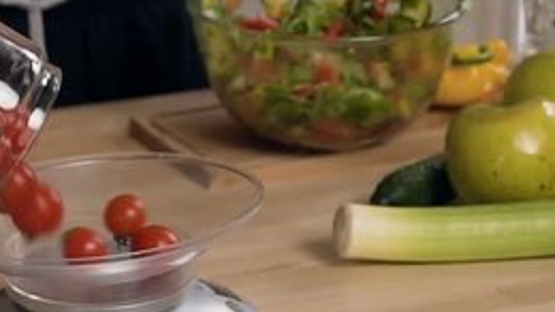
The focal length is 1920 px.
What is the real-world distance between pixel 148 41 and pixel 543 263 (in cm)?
74

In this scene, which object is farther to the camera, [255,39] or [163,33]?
[163,33]

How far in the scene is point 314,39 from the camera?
4.53 ft

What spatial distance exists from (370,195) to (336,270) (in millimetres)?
145

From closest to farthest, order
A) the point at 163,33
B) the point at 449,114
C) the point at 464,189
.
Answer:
the point at 464,189 < the point at 449,114 < the point at 163,33

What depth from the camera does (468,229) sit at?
121 cm

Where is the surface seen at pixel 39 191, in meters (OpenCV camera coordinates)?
(-0.14, 0.02, 1.13)

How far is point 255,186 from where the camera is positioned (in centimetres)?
119

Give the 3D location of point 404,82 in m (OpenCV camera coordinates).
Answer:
(0.09, -0.05, 1.41)

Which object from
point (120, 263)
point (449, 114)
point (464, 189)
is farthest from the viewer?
point (449, 114)

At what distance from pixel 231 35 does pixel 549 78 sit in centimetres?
23

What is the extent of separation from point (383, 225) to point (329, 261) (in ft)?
0.14

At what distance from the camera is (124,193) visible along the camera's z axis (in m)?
1.23

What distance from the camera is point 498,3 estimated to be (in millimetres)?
3143

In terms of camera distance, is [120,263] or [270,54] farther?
[270,54]

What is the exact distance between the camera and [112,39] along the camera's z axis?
6.05 feet

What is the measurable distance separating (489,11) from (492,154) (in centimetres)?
192

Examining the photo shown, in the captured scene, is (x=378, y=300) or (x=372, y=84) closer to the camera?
(x=378, y=300)

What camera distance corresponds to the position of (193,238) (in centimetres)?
110

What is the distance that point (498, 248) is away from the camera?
47.6 inches

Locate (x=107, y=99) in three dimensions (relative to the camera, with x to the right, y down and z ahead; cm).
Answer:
(-17, -6, 188)

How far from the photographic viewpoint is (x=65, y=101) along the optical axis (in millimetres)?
1830

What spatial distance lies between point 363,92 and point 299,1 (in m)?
0.12
